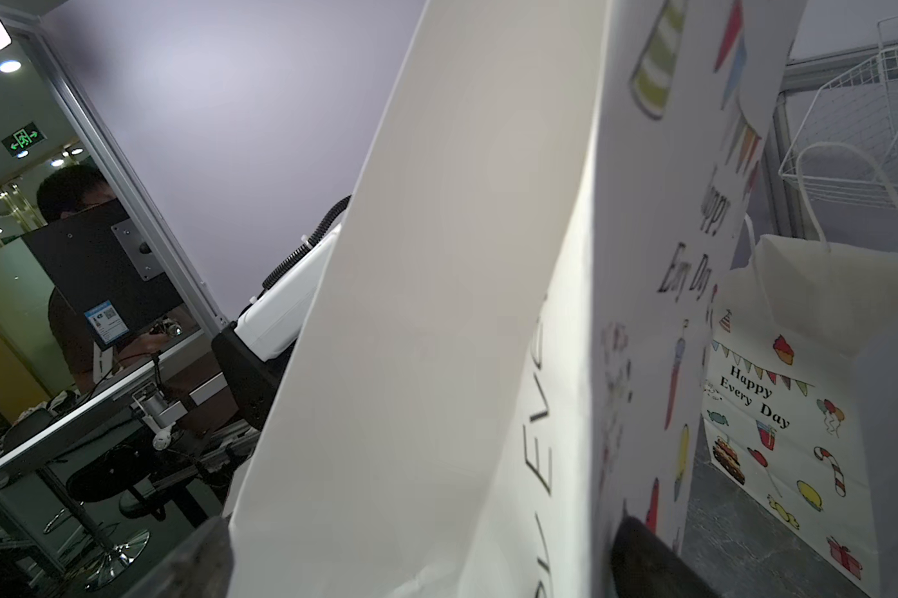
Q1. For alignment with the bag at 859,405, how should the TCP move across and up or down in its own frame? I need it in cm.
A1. 34.5 centimeters to the right, 13.4 centimeters down

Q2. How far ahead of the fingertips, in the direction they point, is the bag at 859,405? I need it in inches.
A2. 8.3 inches

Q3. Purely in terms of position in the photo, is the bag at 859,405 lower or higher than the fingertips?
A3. higher

